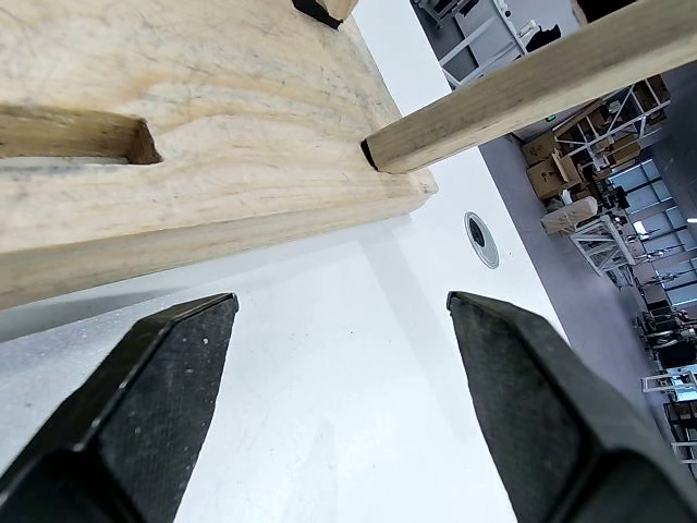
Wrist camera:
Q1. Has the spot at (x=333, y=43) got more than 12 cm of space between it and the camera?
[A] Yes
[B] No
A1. A

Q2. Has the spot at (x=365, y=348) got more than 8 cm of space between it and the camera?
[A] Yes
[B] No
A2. A

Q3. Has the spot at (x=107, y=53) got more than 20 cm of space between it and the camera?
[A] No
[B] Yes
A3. A

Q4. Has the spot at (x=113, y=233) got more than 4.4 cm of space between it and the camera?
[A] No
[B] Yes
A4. B

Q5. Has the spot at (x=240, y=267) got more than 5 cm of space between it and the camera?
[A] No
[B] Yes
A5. B

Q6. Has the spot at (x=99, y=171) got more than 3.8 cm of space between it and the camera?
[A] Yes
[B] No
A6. A

